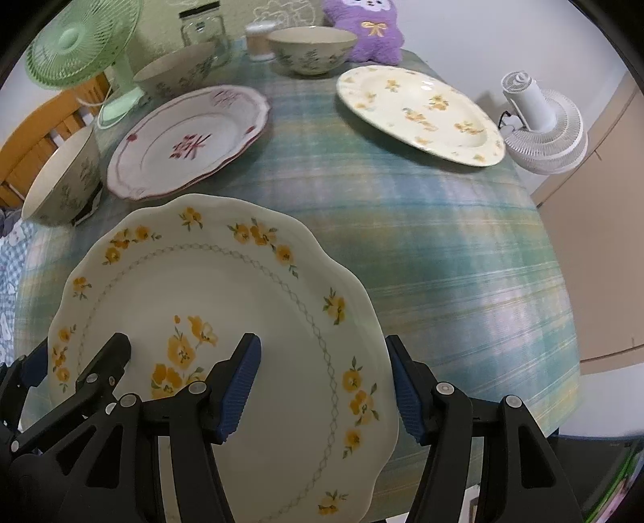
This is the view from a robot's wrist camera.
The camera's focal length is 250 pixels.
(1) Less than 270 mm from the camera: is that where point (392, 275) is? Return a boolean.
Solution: true
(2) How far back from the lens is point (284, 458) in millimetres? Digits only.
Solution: 99
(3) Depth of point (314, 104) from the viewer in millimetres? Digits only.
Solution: 242
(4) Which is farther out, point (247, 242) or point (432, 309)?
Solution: point (432, 309)
